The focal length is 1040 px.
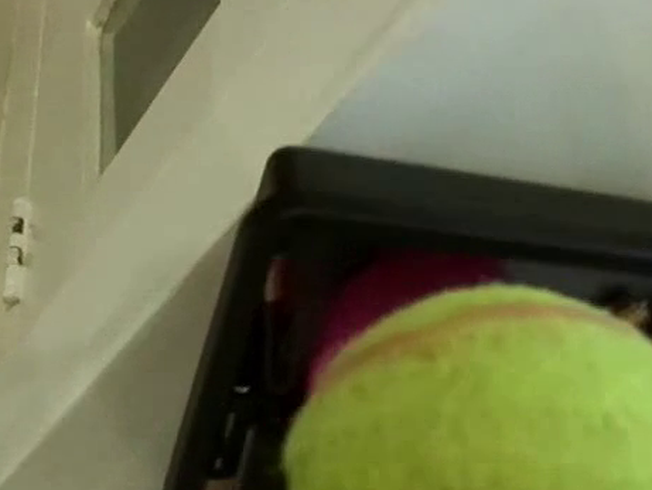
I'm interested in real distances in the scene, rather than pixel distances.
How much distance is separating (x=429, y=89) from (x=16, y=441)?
0.513ft

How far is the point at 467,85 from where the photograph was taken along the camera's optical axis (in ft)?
0.81

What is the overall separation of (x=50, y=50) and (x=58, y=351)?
37.1 cm

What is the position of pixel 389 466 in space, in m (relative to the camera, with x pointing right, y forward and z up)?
(0.008, 0.133, -0.029)

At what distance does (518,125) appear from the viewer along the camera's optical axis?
25.5 cm

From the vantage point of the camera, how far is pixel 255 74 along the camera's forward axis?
0.28 meters

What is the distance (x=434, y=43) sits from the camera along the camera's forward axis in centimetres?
23.8

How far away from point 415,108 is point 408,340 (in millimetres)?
112

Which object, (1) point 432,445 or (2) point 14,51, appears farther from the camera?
(2) point 14,51

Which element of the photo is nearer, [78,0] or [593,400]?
[593,400]

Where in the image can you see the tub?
[515,201]

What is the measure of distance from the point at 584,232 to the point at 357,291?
5.9 cm

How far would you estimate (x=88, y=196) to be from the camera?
1.462 ft

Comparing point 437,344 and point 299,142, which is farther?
point 299,142

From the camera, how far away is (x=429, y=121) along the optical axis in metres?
0.25

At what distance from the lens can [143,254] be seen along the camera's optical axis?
0.29m

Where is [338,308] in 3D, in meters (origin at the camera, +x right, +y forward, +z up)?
(0.003, 0.259, -0.016)

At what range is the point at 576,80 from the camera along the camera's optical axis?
0.25 m

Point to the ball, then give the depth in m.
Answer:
[501, 468], 0.129 m
